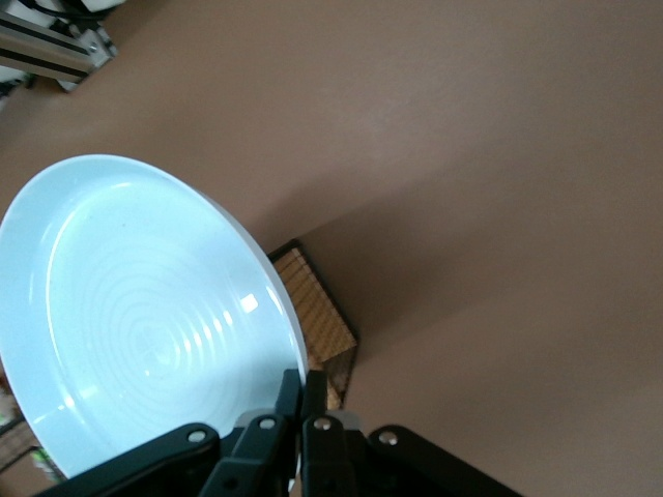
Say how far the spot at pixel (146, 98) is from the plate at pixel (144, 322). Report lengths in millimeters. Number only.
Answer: 419
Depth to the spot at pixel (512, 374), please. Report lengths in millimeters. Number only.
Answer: 512
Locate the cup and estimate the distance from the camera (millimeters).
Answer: Cup not found
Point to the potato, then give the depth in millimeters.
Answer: No potato visible
